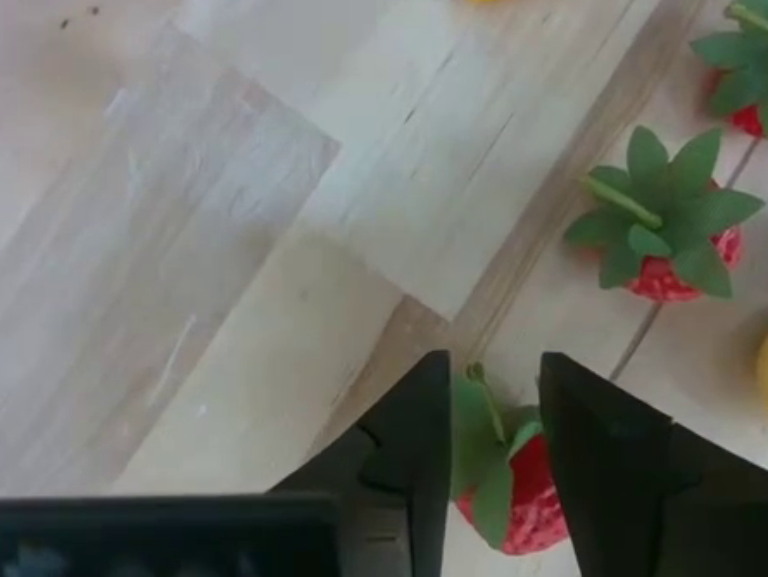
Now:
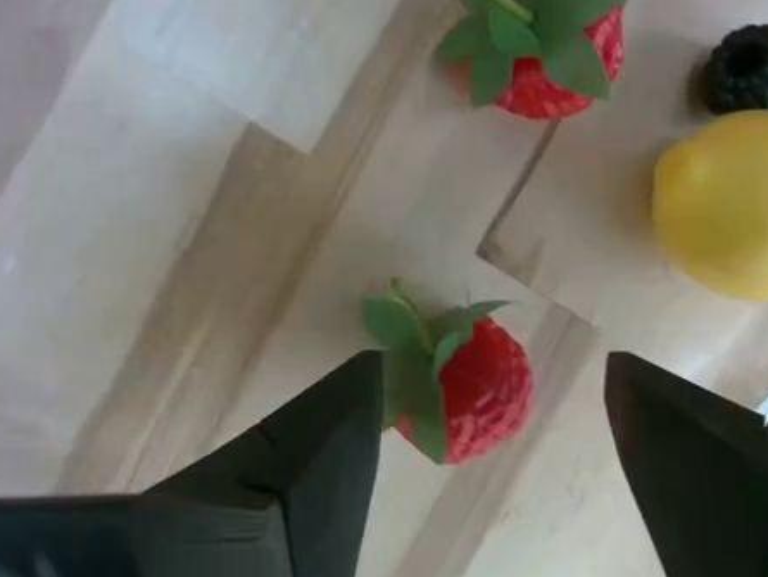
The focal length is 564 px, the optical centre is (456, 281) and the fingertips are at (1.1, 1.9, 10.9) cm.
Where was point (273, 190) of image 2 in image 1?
[419, 350]
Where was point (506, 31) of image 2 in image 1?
[642, 239]
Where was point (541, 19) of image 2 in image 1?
[669, 226]
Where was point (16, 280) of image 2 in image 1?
[205, 423]
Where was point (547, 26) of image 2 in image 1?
[676, 233]
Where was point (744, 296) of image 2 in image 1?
out of view
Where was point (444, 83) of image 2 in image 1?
[569, 259]
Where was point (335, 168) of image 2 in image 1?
[473, 332]
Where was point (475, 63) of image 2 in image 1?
[607, 254]
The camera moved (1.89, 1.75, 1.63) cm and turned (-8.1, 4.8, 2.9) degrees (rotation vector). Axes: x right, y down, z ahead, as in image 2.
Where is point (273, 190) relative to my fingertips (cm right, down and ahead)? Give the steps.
In image 1: (419, 350)
Lens distortion: small
With the camera's turn undone = (419, 350) rotated by (8.1, -4.8, -2.9) degrees = (373, 273)
Shift in x = 373 - 273 = 100 px
Pixels from centre = 373 - 456 = -83 px
Depth = (focal length × move right - pixels from centre × move ahead) / shift = (564 × 1.89 - (-83) × 1.63) / 100 = (1065.96 - (-135.29)) / 100 = 1201.25 / 100 = 12.0 cm
Right of the camera = (x - centre x) × depth / focal length = (273 - 456) × 12.0 / 564 = -3.9 cm
Down from the camera = (y - centre y) × depth / focal length = (190 - 281) × 12.0 / 564 = -1.9 cm
Offset = (right, down, depth) - fingertips = (-3.9, -1.9, 12.0) - (1.1, 1.9, 10.9) = (-5.0, -3.8, 1.1) cm
Between the fingers? no
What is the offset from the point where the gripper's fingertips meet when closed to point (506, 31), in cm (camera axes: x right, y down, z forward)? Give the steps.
In image 1: (642, 239)
Lens distortion: small
With the camera's turn undone = (642, 239) rotated by (8.1, -4.8, -2.9) degrees = (590, 151)
Shift in y = 151 - 31 = 120 px
Pixels from centre = 151 - 281 = -130 px
Depth = (focal length × move down - pixels from centre × move ahead) / shift = (564 × 1.75 - (-130) × 1.63) / 120 = (987 - (-211.9)) / 120 = 1198.9 / 120 = 10.0 cm
Right of the camera = (x - centre x) × depth / focal length = (506 - 456) × 10.0 / 564 = 0.9 cm
Down from the camera = (y - centre y) × depth / focal length = (31 - 281) × 10.0 / 564 = -4.4 cm
Offset = (right, down, depth) - fingertips = (0.9, -4.4, 10.0) - (1.1, 1.9, 10.9) = (-0.2, -6.3, -0.9) cm
Between the fingers? no
